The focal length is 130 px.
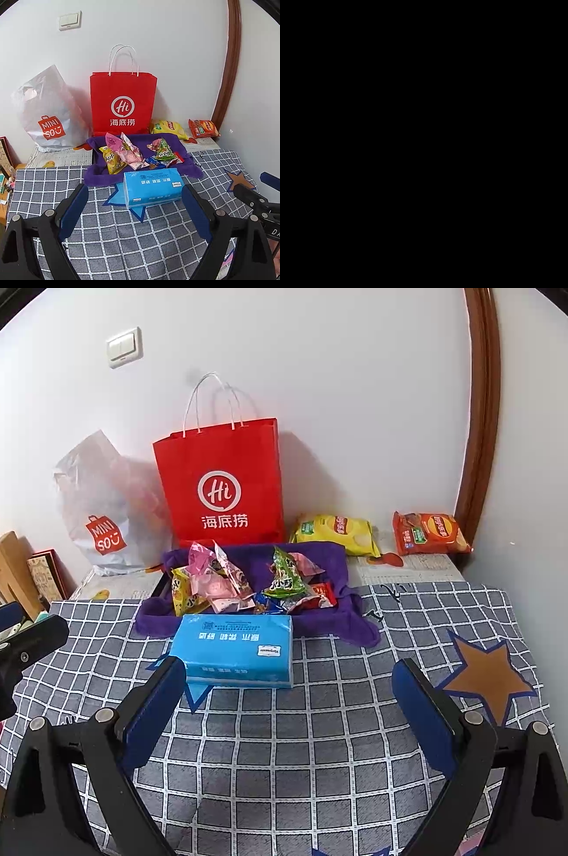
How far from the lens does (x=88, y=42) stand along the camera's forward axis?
378 millimetres

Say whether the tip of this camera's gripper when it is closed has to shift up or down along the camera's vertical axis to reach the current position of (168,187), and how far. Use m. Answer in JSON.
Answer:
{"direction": "down", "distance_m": 0.073}

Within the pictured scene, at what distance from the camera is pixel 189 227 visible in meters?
0.267

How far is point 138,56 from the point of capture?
464 millimetres

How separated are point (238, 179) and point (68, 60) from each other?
82.7 cm

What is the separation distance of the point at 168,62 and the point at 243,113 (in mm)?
470

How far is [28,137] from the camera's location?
0.513m

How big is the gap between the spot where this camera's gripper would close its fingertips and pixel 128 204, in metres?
0.196

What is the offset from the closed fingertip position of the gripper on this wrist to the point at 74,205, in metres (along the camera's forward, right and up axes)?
(-0.051, -0.040, -0.001)

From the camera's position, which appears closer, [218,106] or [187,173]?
[187,173]

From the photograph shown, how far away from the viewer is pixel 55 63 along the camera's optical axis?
1.250 ft

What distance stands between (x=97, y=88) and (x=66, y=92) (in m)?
0.107

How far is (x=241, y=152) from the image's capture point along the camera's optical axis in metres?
0.567

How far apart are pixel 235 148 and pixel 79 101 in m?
0.837

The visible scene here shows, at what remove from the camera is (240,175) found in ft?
1.430

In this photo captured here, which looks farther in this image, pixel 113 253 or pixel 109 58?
pixel 109 58

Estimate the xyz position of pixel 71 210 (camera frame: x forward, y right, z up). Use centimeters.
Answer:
(7.1, -4.6, -4.7)

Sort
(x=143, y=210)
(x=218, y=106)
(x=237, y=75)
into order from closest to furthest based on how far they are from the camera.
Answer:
(x=143, y=210)
(x=237, y=75)
(x=218, y=106)

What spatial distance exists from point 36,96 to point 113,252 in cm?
45.9

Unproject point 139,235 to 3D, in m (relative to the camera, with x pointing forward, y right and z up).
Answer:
(0.249, 0.001, -0.220)

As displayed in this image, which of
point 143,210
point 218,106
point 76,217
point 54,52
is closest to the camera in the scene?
point 76,217

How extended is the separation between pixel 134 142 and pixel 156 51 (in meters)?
0.408

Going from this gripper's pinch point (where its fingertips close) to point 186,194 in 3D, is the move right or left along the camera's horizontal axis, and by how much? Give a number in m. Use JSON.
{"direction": "right", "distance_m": 0.044}

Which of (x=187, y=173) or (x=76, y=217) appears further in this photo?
(x=187, y=173)

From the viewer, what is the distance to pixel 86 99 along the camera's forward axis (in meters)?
0.512

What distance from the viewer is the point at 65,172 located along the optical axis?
0.366 m

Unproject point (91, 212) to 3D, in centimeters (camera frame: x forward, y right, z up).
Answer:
(28.2, -12.1, -18.2)
